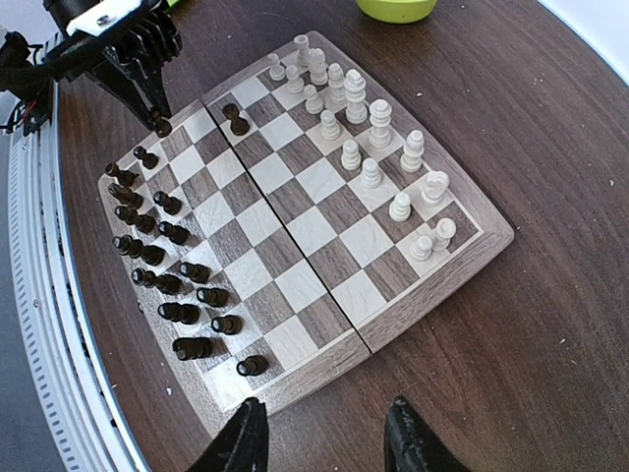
**Question:** How much does the wrist need to advance for the fingertips to be even with the lime-green bowl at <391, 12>? Reply in plain English.
**Answer:** Estimated 308 mm.

**Question:** Sideways move to line up with the lime-green bowl, please. Reply in plain English.
**Answer:** Estimate: 75 mm right.

**Question:** how much do i slide the jaws over and up or down so they're lined up on the dark pawn at <128, 197>
Reply in plain English.
**Answer:** It needs 173 mm left and 11 mm up.

**Question:** Lateral shift needed to align the end effector with the board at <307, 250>? Reply in plain English.
**Answer:** It comes to 11 mm left.

**Question:** Forward gap along the gripper's axis between gripper tips and the dark pawn at <128, 197>? Reply in plain English.
**Answer:** About 191 mm.

**Question:** Please tell me if, in the camera image, the end effector must shift up or down to be aimed at the lime-green bowl. Reply in plain English.
**Answer:** The gripper should go up.

